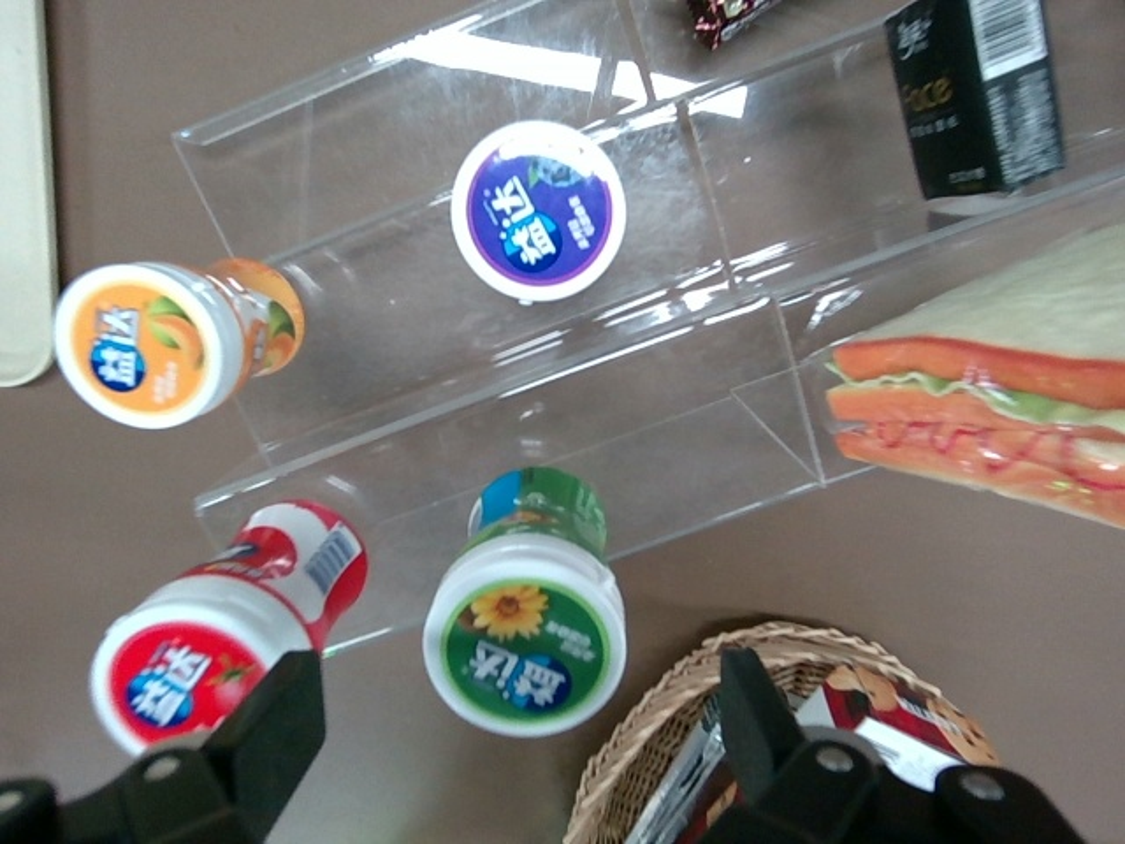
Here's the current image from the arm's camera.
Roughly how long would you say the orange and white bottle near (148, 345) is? It's about 9.1 cm long.
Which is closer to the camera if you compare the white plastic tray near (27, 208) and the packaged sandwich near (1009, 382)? The packaged sandwich is closest.
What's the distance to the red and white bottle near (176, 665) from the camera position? I'd say 18.3 cm.
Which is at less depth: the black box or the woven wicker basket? That would be the black box.
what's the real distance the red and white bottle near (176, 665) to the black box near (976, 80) Just about 31.1 cm.
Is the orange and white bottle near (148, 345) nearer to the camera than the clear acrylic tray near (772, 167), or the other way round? The orange and white bottle is nearer.
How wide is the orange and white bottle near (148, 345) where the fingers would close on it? I'd estimate 5.2 cm.
